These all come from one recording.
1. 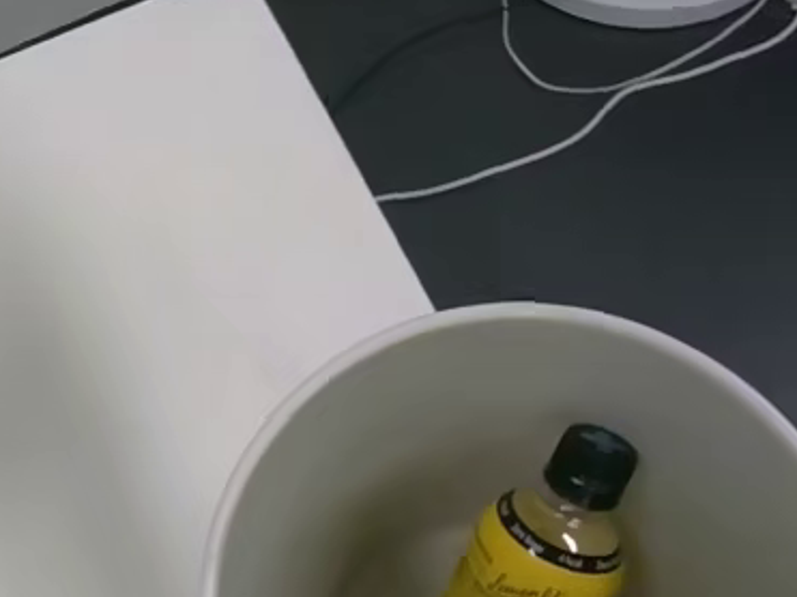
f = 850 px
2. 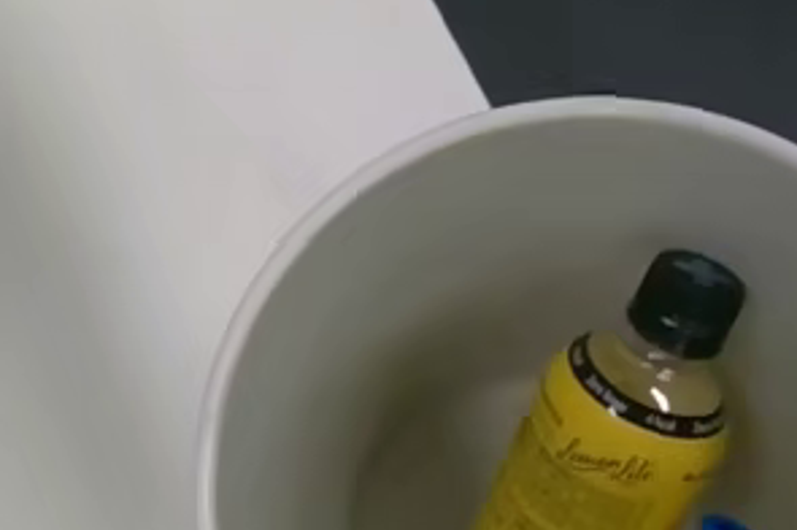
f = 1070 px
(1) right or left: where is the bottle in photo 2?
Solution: right
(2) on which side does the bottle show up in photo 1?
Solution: right
